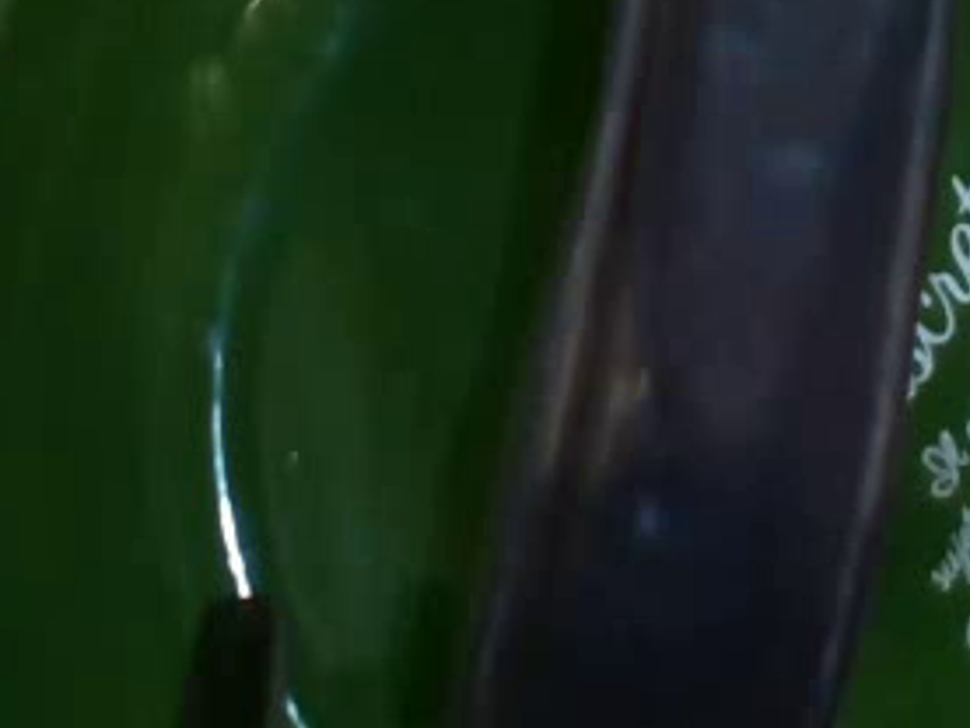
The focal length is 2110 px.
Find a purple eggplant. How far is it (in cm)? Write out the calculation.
Location: (698, 477)
Endpoints: (586, 180), (924, 242)
Apparent size = √((924 − 586)² + (242 − 180)²) = 344 px
Physical size ≈ 3.1 cm
Depth = focal length × physical size / apparent size = 2110 × 3.1 / 344 = 19.0 cm
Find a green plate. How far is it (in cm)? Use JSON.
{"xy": [257, 99], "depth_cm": 24.7}
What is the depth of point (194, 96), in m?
0.245
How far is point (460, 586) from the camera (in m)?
0.242
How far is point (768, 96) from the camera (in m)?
0.194
